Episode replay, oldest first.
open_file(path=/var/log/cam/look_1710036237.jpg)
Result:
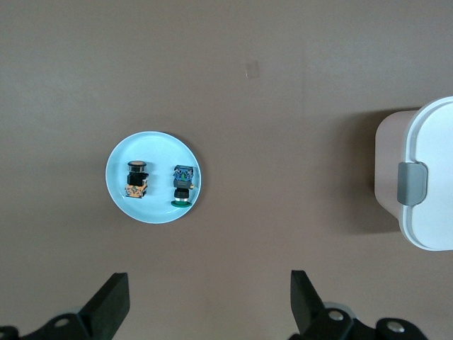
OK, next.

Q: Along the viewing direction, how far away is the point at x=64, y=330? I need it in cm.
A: Approx. 9.8 centimeters
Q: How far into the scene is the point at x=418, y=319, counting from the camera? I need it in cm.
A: Approx. 63.3 centimeters
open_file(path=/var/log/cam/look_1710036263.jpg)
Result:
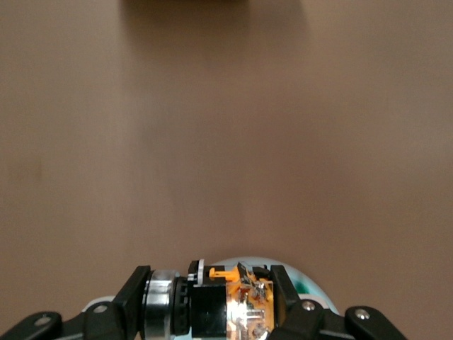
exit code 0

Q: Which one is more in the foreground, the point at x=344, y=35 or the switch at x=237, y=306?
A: The switch at x=237, y=306
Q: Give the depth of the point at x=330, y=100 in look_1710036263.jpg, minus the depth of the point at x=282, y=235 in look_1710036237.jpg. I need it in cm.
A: -22.8 centimeters
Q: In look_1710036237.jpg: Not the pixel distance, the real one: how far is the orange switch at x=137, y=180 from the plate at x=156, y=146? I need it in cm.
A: Approx. 7.5 centimeters
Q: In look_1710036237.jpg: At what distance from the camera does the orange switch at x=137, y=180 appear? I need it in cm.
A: Approx. 51.9 centimeters
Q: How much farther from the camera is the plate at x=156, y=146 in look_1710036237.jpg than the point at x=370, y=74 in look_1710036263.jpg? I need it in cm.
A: 15.4 centimeters
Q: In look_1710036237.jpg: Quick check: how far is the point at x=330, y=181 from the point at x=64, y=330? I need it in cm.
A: Approx. 53.1 centimeters
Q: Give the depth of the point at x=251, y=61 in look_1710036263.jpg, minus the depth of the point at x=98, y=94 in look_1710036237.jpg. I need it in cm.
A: -15.7 centimeters
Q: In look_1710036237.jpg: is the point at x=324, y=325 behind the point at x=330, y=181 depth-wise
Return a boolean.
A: False
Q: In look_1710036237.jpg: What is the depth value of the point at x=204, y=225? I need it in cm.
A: Approx. 57.4 centimeters
